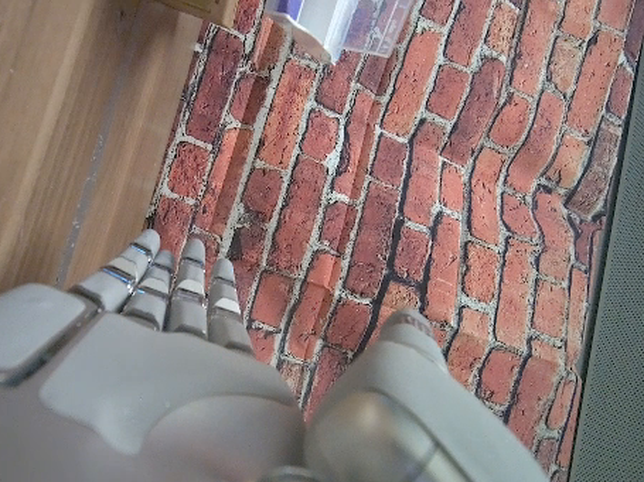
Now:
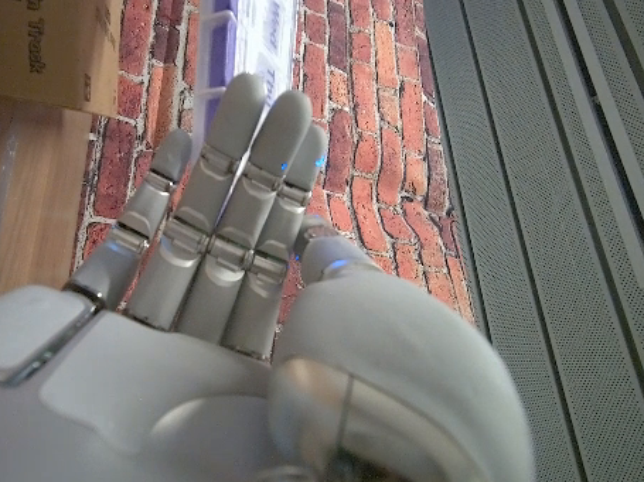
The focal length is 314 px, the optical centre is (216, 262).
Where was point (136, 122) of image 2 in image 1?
[245, 37]
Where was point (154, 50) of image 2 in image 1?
out of view
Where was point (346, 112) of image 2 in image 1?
[500, 63]
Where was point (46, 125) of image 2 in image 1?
[162, 27]
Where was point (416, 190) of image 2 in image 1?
[562, 180]
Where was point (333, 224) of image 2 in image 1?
[440, 198]
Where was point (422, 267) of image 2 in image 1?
[536, 274]
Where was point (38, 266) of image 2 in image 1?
[133, 175]
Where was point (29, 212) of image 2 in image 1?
[133, 119]
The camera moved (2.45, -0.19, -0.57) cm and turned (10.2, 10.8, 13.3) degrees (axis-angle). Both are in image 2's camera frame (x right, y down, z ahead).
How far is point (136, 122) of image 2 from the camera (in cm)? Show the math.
In image 1: (245, 37)
Lens distortion: small, but non-square pixels can throw off triangulation
Depth by eye ≈ 61.3 cm
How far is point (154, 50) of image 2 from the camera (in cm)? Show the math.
In image 1: out of view, so can't triangulate
Depth by eye ≈ 65.6 cm
